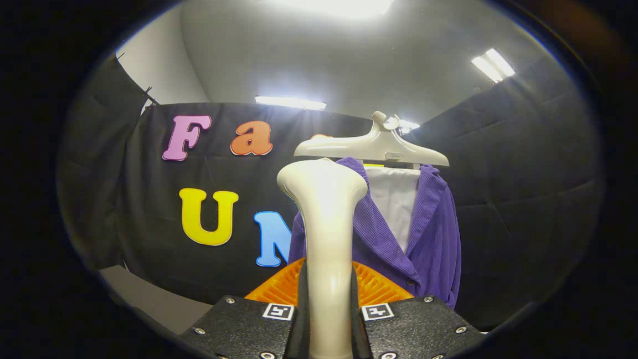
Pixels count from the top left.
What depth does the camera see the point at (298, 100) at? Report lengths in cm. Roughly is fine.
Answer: I'd estimate 258 centimetres.
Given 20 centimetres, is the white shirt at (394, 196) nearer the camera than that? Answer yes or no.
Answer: no
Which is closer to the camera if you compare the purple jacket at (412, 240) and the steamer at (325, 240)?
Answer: Going with the steamer.
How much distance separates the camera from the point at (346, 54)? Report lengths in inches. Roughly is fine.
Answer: Roughly 60 inches from the viewpoint.
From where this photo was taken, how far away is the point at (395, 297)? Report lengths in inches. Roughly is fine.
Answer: 3 inches, roughly.
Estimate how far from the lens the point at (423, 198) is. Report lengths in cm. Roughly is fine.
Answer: That's 31 centimetres.
